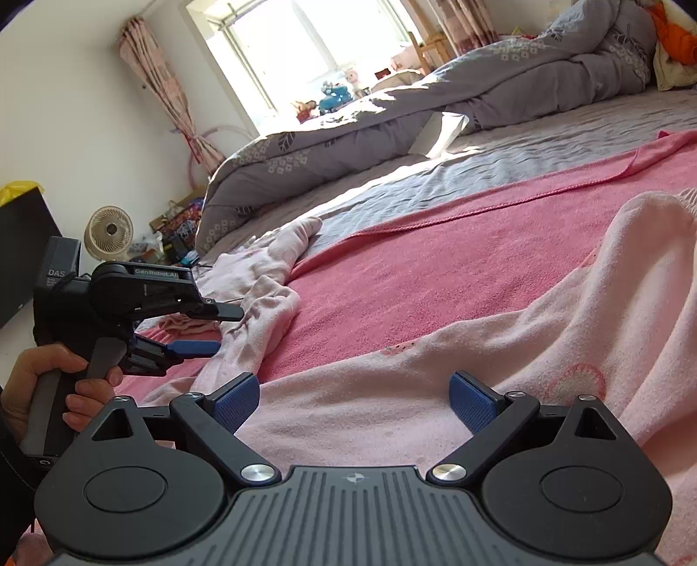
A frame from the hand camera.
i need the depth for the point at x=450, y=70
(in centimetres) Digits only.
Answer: 70.9
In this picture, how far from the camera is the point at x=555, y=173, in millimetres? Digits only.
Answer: 317
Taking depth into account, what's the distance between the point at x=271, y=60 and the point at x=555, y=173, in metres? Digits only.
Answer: 3.180
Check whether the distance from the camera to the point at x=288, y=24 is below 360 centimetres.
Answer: yes
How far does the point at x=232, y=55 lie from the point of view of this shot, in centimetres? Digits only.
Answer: 225.2
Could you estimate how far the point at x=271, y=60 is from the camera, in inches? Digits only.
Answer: 95.6
